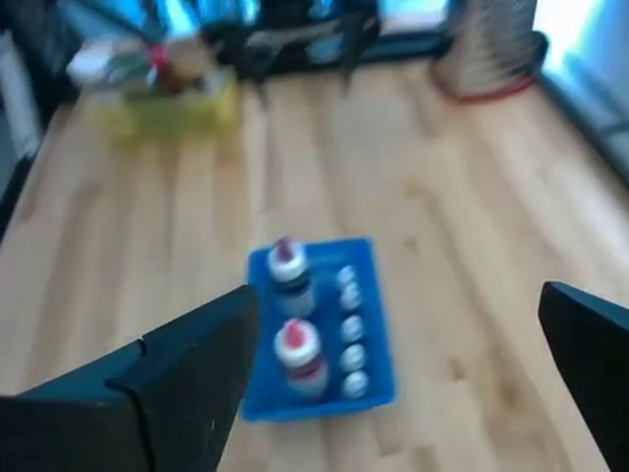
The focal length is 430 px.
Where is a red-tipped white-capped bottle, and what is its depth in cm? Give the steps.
Pixel: (296, 338)
Opposite edges: (283, 365), (321, 353)
Size in the image = sqrt((321 - 283)^2 + (365 - 353)^2) = 40 px
Real size ≈ 2.7 cm
Depth = focal length * real size / size in the image = 430 * 2.7 / 40 = 29.0 cm
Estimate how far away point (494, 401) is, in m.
0.366
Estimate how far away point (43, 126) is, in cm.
59.9
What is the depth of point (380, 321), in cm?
35.1
